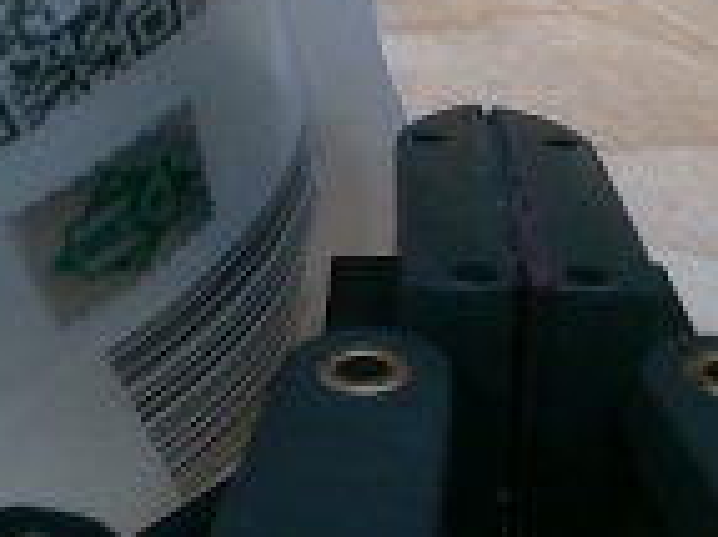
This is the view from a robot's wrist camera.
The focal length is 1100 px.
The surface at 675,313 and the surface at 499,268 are 15 mm apart.
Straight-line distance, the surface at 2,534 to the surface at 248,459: 14 mm.
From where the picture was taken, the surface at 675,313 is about 83 mm away.
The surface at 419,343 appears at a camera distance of 75 mm.
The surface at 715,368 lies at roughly 74 mm from the camera.
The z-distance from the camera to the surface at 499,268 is 80 mm.
